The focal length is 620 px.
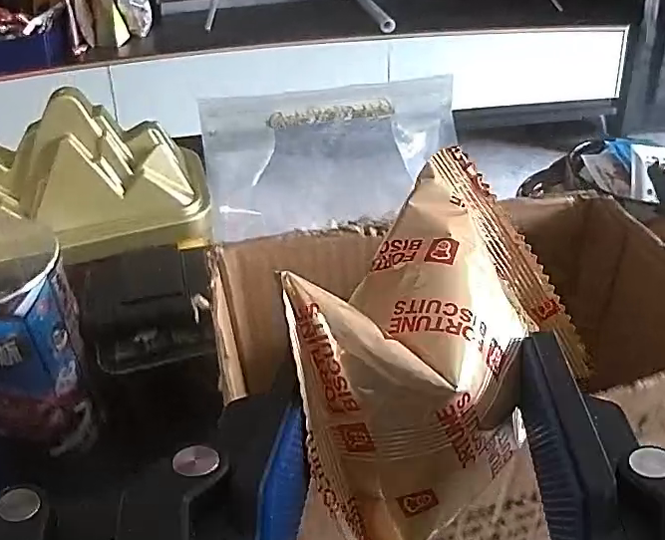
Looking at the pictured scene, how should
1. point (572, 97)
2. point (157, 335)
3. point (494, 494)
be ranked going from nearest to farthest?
point (494, 494) → point (157, 335) → point (572, 97)

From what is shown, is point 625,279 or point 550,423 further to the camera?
point 625,279

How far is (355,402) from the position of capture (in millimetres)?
102

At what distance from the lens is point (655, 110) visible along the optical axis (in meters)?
1.897

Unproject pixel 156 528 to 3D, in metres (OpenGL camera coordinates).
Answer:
(-0.023, -0.032, -0.070)

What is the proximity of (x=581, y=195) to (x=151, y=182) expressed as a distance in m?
0.302

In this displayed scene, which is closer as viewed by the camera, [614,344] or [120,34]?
[614,344]

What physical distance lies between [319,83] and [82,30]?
1.951 ft

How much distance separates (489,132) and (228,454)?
1.736m

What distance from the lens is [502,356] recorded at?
0.357ft

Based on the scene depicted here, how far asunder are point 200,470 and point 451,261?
62mm

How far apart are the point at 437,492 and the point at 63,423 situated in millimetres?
337

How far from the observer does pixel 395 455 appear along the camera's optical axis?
0.103 meters

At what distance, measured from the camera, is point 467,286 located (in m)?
0.111

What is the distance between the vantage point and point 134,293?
0.402m

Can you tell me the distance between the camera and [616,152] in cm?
53.9

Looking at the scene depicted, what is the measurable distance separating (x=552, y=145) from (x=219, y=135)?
141.2cm

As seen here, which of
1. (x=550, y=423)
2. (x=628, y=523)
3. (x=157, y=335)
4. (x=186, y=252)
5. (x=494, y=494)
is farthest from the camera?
(x=186, y=252)

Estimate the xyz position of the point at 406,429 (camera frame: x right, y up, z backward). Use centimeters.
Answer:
(1.2, -2.7, -10.2)

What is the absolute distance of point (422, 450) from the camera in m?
0.103

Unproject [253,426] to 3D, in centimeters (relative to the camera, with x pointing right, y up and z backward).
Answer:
(-1.2, -2.4, -9.2)

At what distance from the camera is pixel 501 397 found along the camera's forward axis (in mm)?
107

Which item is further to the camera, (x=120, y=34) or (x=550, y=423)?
(x=120, y=34)
